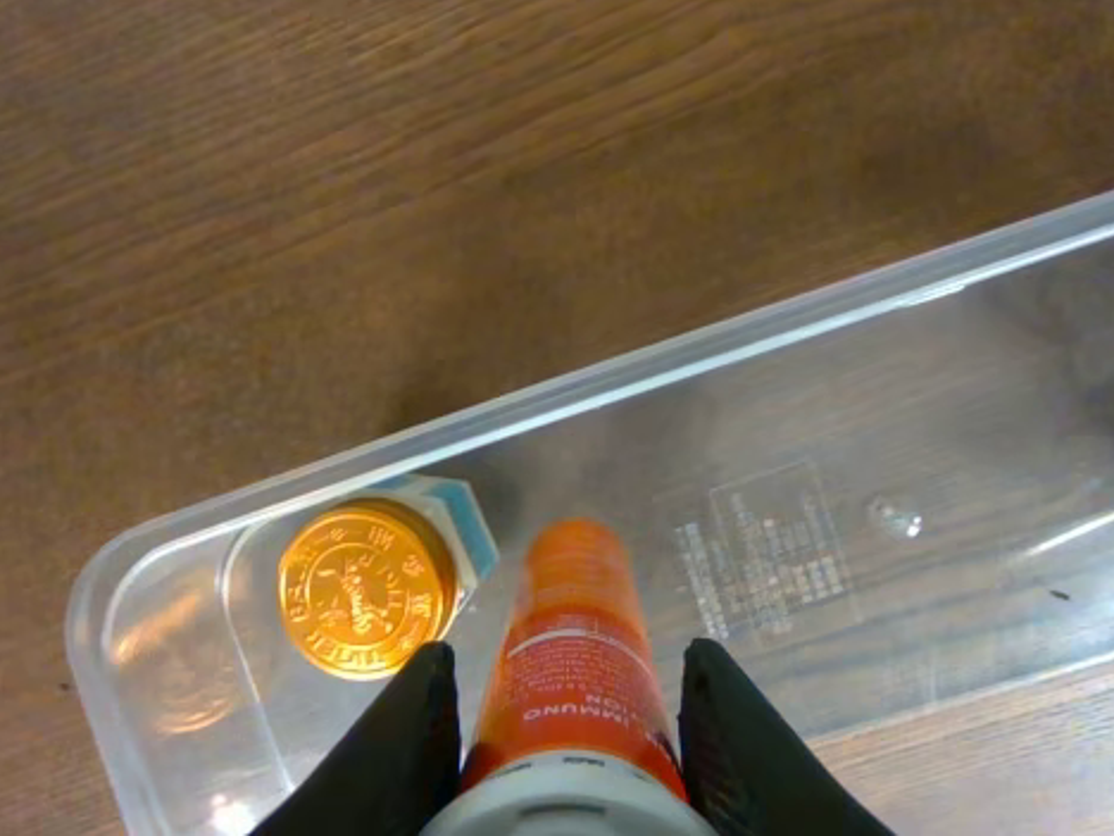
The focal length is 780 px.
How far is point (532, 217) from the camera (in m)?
0.218
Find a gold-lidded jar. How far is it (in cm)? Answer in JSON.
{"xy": [367, 563], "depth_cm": 15.7}
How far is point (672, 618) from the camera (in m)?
0.222
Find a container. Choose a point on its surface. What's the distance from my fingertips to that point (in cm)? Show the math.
Where the fingertips would meet: pixel (571, 682), depth ≈ 9.5 cm
Container: pixel (891, 489), depth ≈ 21.5 cm
Ahead = object depth - fingertip depth = 21.5 - 9.5 = 12.0 cm
Right of the fingertips ≈ 8.8 cm
Down from the fingertips ≈ -1.1 cm
Total distance = √(ahead² + right² + down²) = √(12.0² + 8.8² + (-1.1)²) = 14.9 cm
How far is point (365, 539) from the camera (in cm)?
15.6
